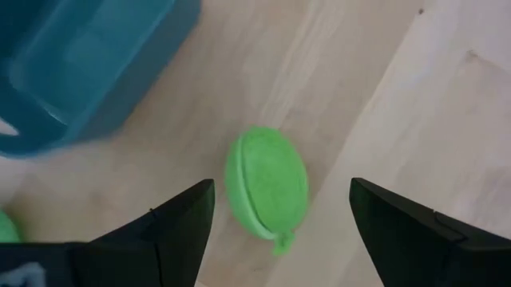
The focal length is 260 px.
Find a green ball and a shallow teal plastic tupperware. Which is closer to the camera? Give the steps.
Green ball: at (267, 183), depth ≈ 13.9 cm
Shallow teal plastic tupperware: at (88, 50), depth ≈ 16.9 cm
Depths: 13.9 < 16.9
Closer: green ball
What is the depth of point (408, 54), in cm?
18.6
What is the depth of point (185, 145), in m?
0.176
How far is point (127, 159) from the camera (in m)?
0.174
